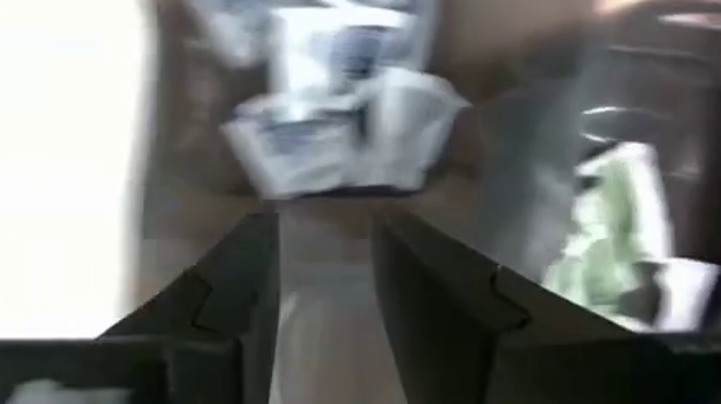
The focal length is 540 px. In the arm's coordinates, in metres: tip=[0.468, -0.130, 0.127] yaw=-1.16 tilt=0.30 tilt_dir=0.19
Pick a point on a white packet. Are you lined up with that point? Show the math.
White packet: pixel (294, 154)
Going straight down, the gripper lands at: (293, 165)
Offset right in the picture ≈ 0.000 m
Offset up in the picture ≈ 0.005 m
Picture right, in the arm's axes = (cos(yaw), sin(yaw)) = (cos(-1.16), sin(-1.16)) = (0.399, -0.917)
Picture up, in the arm's axes = (-sin(yaw), cos(yaw)) = (0.917, 0.399)
Move = offset right * picture right + offset up * picture up = 0.000 * (0.399, -0.917) + 0.005 * (0.917, 0.399) = (0.005, 0.002) m
Goal = tip + move = (0.468, -0.130) + (0.005, 0.002) = (0.473, -0.128) m
Length of the move = sqrt(0.005^2 + 0.002^2) = 0.005 m
Lined up (within 0.02 m)? 0.005 < 0.02, so yes
